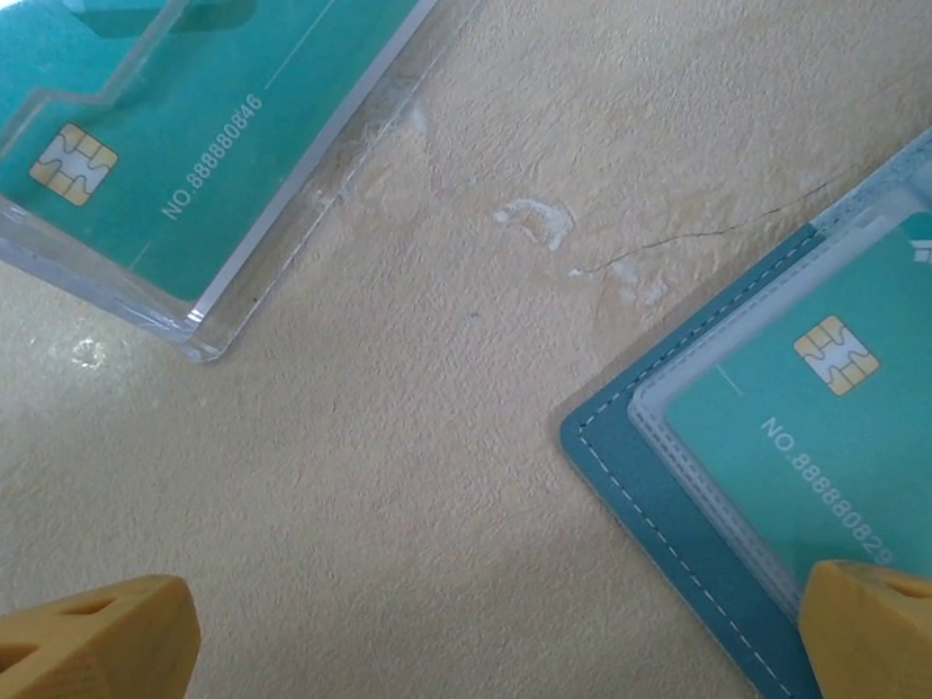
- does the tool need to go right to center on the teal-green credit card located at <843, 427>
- Yep.
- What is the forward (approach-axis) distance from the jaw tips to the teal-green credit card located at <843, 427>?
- About 14 millimetres.
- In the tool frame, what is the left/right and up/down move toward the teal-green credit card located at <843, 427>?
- Right by 56 millimetres, up by 22 millimetres.
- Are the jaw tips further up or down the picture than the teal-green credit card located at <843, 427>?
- Down.
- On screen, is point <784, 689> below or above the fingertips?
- Below.
